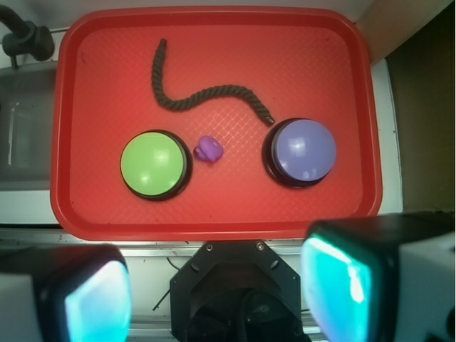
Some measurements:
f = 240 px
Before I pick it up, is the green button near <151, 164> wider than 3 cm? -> Yes
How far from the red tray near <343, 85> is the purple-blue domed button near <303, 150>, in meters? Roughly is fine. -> Around 0.13 m
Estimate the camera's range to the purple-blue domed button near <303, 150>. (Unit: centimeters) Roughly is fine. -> Around 26 cm
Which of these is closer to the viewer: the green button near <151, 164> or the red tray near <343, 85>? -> The green button
